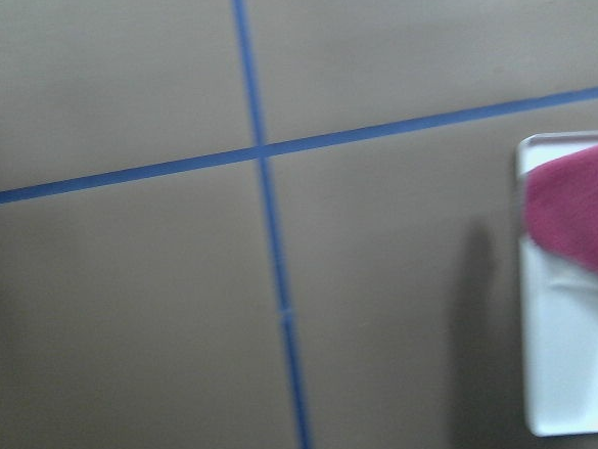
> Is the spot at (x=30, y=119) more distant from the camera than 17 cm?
Yes
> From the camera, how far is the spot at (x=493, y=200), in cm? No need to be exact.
39 cm
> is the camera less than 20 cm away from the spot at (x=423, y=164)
No
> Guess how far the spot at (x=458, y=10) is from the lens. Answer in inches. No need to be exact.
15 in
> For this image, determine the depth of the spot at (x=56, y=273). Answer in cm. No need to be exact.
38 cm
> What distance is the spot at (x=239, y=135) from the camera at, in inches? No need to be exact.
15 in
